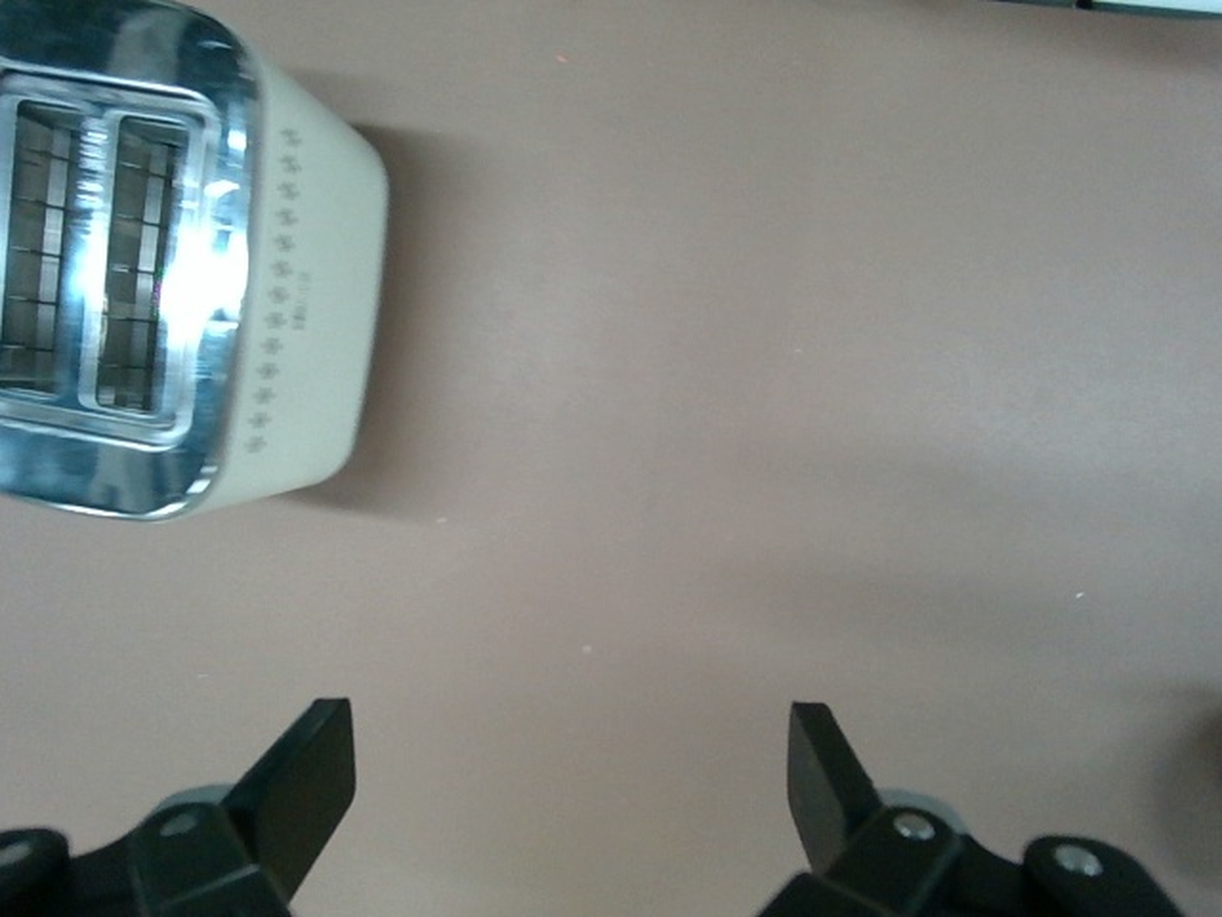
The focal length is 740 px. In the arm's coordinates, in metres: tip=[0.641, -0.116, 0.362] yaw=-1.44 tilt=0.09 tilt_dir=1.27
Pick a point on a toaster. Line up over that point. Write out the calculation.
Toaster: pixel (193, 220)
Going straight down, the gripper lands at: (644, 530)
Error right in the picture ≈ -0.202 m
Error up in the picture ≈ 0.173 m
Picture right, in the arm's axes = (cos(yaw), sin(yaw)) = (cos(-1.44), sin(-1.44)) = (0.130, -0.991)
Picture up, in the arm's axes = (-sin(yaw), cos(yaw)) = (0.991, 0.130)
Move = error right * picture right + error up * picture up = -0.202 * (0.130, -0.991) + 0.173 * (0.991, 0.130) = (0.145, 0.223) m
Target = tip + move = (0.641, -0.116) + (0.145, 0.223) = (0.786, 0.107) m
Distance to move = sqrt(0.145^2 + 0.223^2) = 0.266 m
Lined up already (within 0.02 m)? 0.266 >= 0.02, so no
